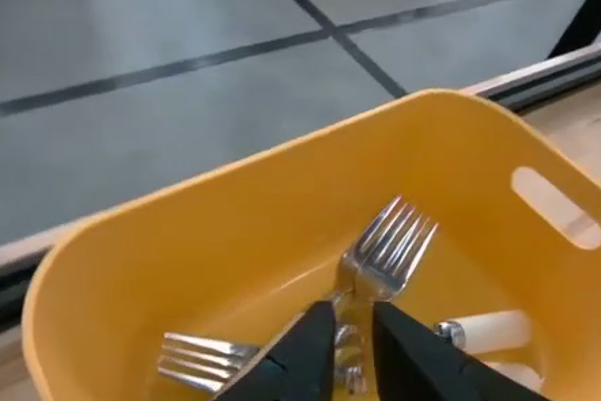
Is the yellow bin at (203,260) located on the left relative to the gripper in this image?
yes
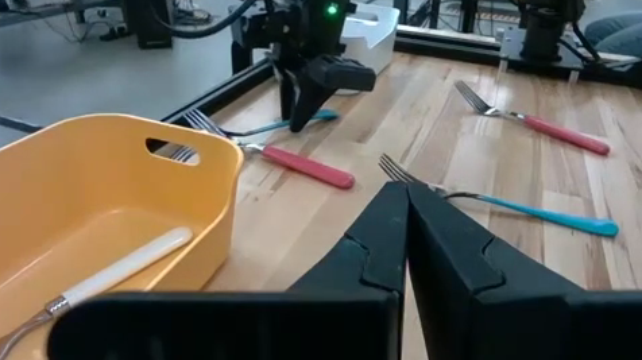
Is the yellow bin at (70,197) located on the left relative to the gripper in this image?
yes
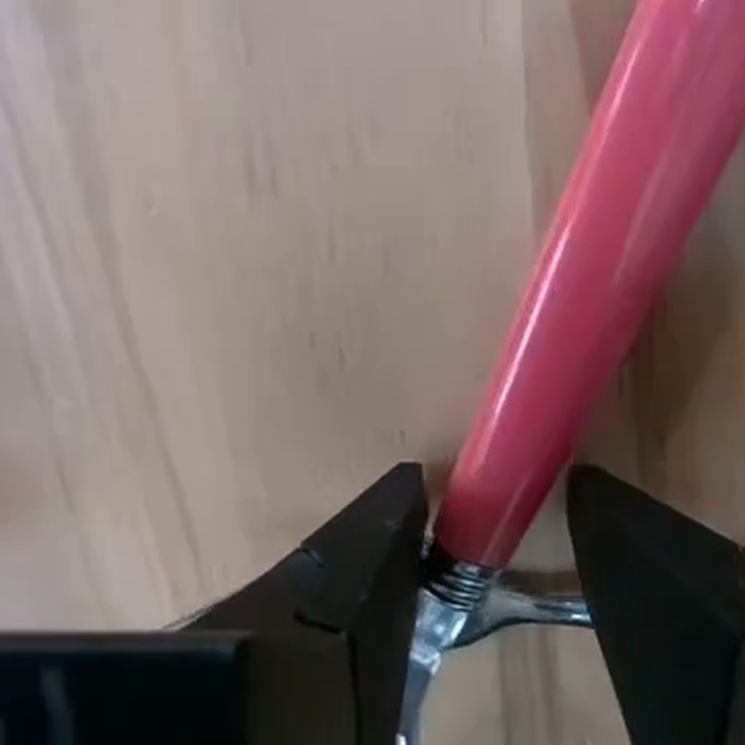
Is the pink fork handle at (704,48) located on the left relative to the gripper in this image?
no
